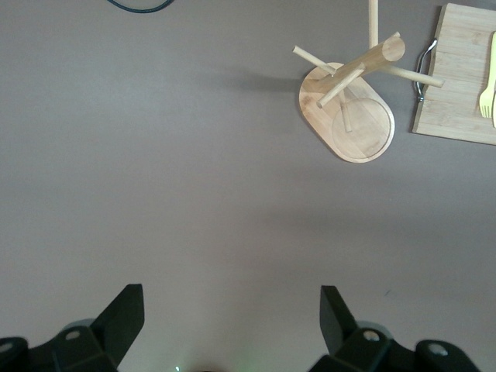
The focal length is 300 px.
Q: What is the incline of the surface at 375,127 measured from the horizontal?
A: 0 deg
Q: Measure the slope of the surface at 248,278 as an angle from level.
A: 0 deg
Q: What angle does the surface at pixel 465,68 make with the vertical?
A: 90 deg
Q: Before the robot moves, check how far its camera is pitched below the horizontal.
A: 79 deg
